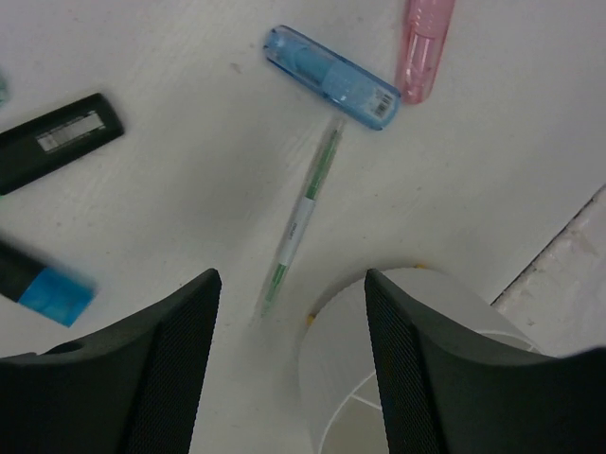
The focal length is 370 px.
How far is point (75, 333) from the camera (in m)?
0.245
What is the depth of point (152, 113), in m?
0.206
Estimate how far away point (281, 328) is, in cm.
27.6
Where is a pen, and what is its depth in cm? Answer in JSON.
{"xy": [323, 161], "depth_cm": 23.5}
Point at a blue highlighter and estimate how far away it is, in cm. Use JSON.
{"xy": [365, 96], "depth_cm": 21.3}
